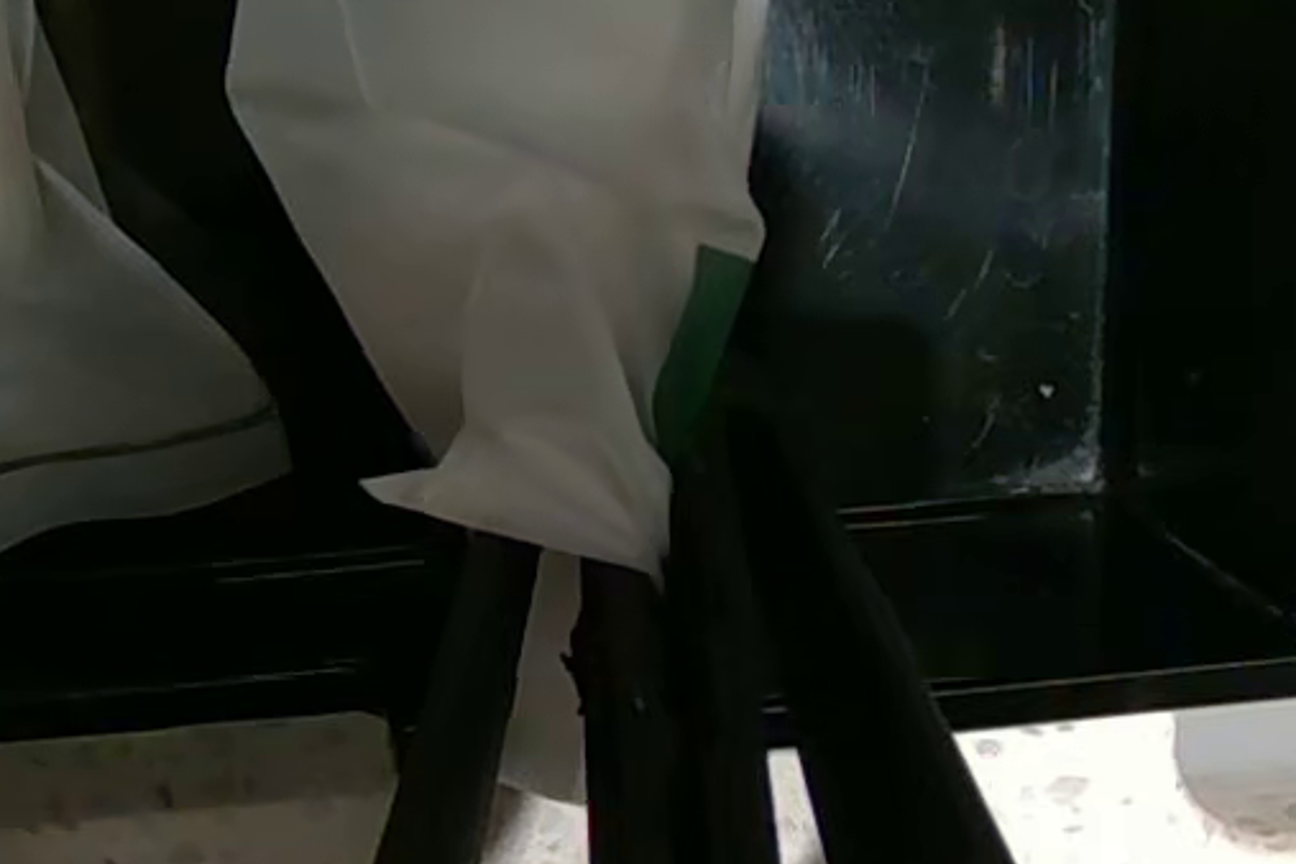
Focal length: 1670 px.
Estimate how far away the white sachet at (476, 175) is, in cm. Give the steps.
Real size ≈ 3.2 cm
Edges: (264, 170), (747, 182)
Apparent size = √((747 − 264)² + (182 − 170)²) = 483 px
Distance from the camera = focal length × real size ÷ apparent size = 1670 × 3.2 ÷ 483 = 11.1 cm
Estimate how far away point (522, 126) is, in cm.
10.7
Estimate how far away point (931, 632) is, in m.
0.15
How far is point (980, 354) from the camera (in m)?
0.17
